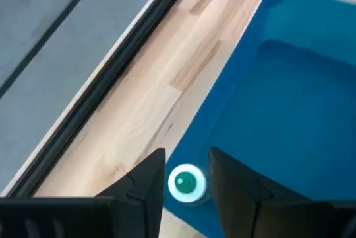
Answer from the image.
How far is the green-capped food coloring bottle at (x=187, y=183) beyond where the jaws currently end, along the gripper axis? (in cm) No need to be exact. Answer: Depth-wise, along the approach, the green-capped food coloring bottle at (x=187, y=183) lies in front of the fingers by 3 cm.
